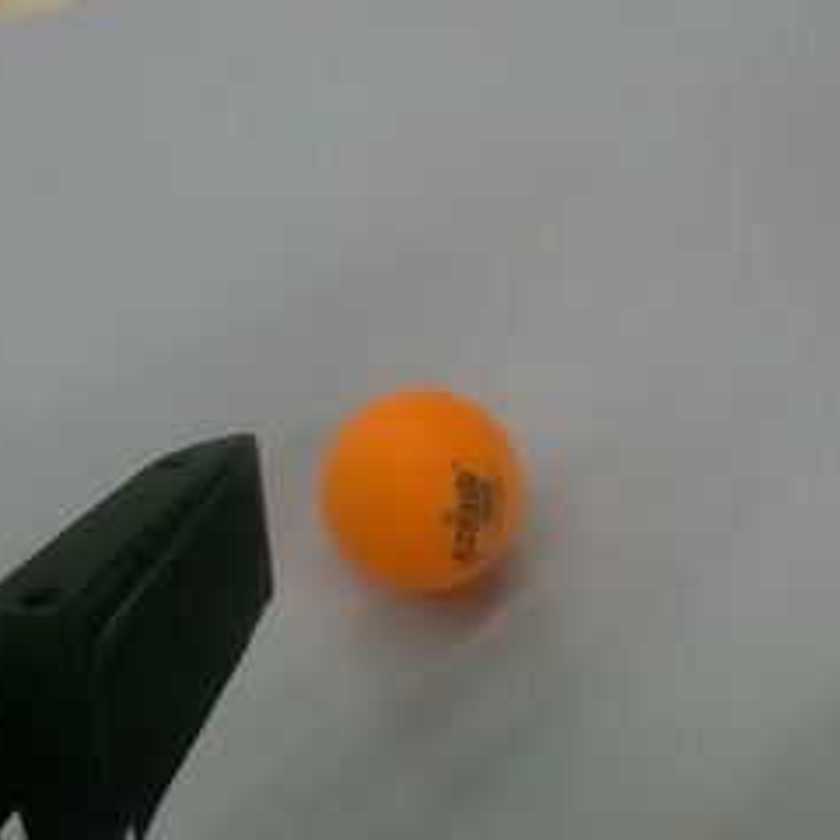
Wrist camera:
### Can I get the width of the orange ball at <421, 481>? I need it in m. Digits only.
0.037

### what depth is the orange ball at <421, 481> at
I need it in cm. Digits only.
13.6

